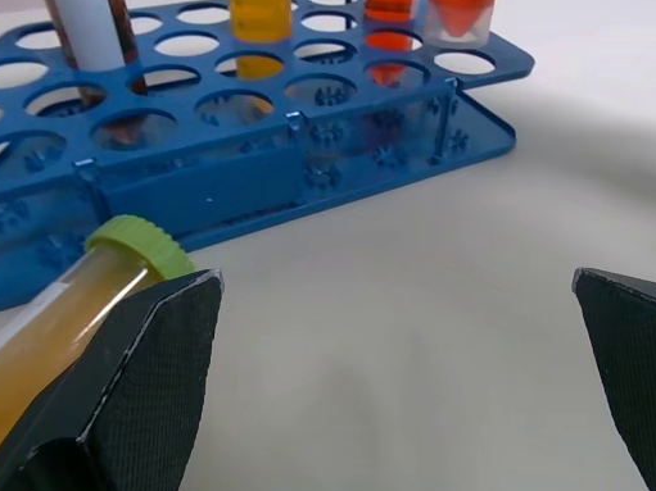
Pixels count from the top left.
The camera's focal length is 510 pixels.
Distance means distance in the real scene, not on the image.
Point (193, 221) and point (226, 87) sit about 5 cm from each other.
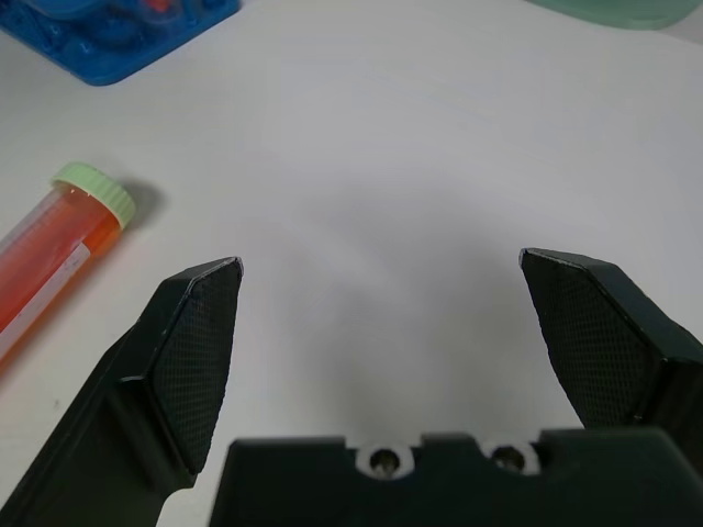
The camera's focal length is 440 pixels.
Point (614, 424) and point (146, 321) sit about 8 cm from each other.
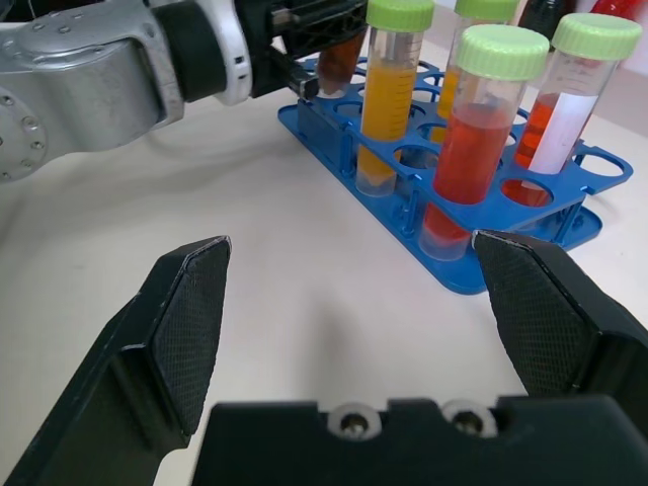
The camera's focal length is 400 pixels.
Point (152, 420) and point (56, 206) sit about 24 cm from each other.
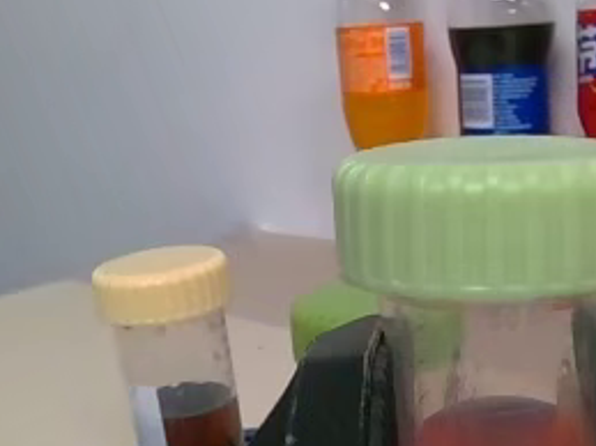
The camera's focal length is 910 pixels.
Point (541, 323) and point (376, 228) sit about 2 cm from each other.
